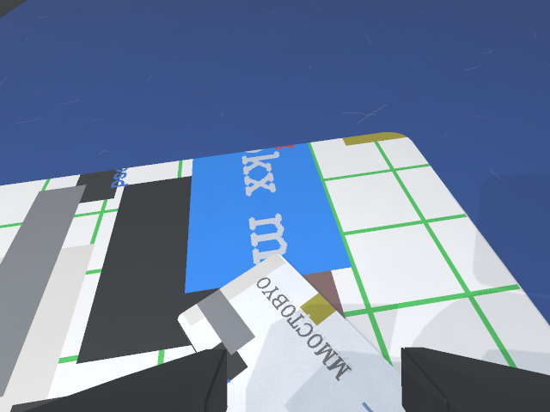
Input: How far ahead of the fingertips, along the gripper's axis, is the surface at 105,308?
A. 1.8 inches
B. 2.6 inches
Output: A.
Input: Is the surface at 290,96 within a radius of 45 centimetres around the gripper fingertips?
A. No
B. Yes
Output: B.
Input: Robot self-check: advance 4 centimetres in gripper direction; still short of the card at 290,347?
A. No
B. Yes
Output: A.
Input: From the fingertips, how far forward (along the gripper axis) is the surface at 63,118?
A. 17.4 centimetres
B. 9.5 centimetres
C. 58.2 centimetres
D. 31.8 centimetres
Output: A.
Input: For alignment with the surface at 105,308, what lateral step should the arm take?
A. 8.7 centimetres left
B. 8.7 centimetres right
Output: A.
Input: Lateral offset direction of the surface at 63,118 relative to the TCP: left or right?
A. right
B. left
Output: B.
